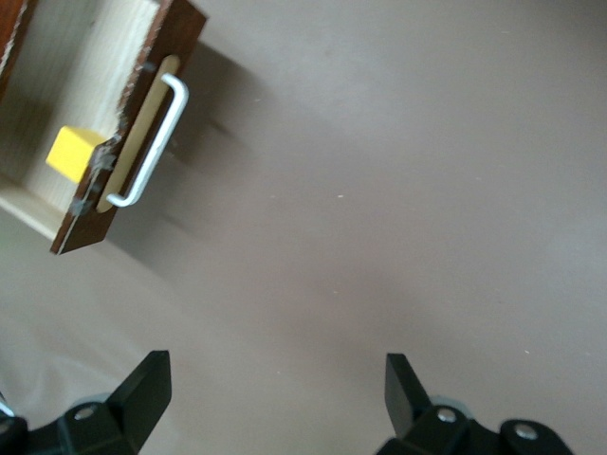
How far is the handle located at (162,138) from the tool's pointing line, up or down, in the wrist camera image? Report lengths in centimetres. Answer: 13.3 cm up
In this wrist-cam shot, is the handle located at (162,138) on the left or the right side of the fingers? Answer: left
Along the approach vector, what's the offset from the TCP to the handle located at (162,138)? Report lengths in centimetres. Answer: around 27.9 cm
